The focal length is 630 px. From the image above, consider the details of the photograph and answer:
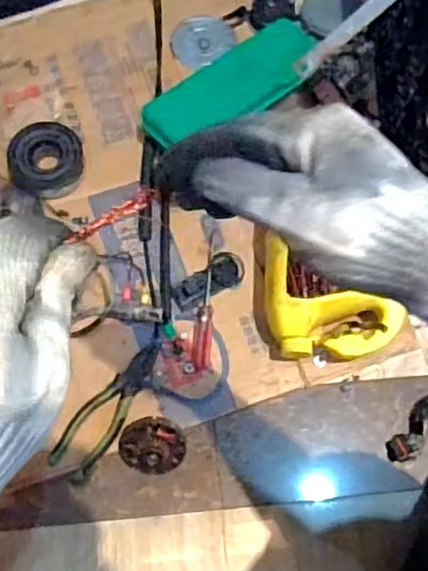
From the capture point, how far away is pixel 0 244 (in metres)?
0.259

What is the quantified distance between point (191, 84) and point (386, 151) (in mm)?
673

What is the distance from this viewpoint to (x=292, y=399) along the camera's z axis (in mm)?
823

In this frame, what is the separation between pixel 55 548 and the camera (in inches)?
29.68

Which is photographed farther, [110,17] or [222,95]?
[110,17]

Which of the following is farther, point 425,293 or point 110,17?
point 110,17

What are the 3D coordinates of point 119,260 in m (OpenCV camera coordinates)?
(-0.132, -0.030, 0.890)

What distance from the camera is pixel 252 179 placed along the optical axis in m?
0.304

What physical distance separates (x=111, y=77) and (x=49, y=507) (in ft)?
2.125

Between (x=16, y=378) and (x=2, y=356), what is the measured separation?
0.035 feet

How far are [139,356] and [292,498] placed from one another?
27.2 centimetres

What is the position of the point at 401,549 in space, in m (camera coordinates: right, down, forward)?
(0.238, 0.338, 0.758)

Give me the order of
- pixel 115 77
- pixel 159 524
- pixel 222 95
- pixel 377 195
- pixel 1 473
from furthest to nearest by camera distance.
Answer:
pixel 115 77 → pixel 222 95 → pixel 159 524 → pixel 377 195 → pixel 1 473

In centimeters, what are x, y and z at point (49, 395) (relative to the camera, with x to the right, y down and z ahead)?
(-7.0, 4.8, 26.2)

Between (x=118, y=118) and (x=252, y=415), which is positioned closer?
(x=252, y=415)

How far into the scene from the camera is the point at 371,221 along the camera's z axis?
0.928 ft

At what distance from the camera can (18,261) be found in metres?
0.256

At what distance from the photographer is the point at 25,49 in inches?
41.04

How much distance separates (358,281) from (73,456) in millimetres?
574

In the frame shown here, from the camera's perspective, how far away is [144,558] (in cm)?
73.7

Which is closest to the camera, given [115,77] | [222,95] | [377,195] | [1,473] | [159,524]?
[1,473]

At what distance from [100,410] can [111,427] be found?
0.087ft

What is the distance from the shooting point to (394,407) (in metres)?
0.821
